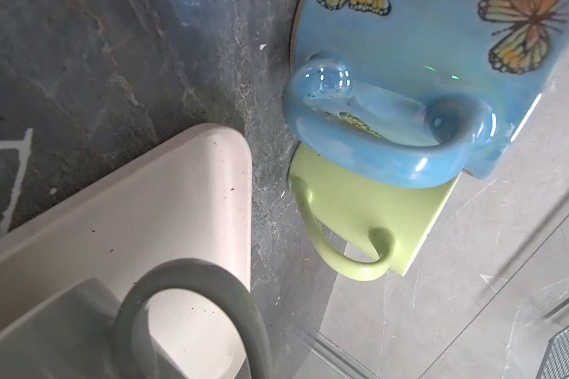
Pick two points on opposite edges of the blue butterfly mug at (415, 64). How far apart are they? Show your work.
Real span ≈ 10.8 cm
Endpoints: (293, 40), (541, 89)
Span in pixels = √((541 − 293)² + (89 − 40)²) = 253 px
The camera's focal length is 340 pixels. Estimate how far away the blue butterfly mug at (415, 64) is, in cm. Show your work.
Distance from the camera = focal length × real span ÷ span in pixels = 340 × 10.8 ÷ 253 = 14.5 cm
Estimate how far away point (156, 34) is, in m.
0.118
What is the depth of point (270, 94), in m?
0.192
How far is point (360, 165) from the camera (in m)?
0.136
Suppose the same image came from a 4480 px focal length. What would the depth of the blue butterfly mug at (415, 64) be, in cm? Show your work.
Distance from the camera = focal length × real span ÷ span in pixels = 4480 × 10.8 ÷ 253 = 191.2 cm
